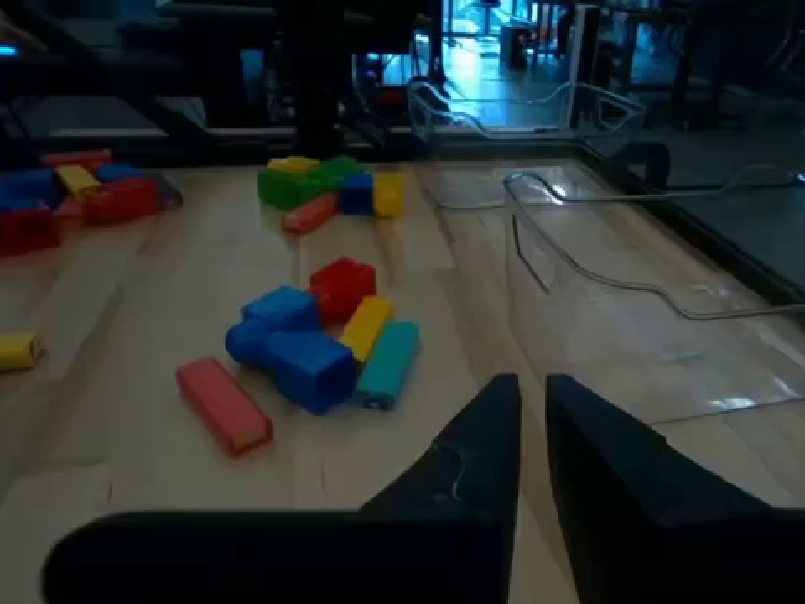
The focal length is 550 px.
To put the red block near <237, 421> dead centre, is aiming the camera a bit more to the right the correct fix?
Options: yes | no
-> no
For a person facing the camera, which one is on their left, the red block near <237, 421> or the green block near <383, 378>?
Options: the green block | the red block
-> the green block
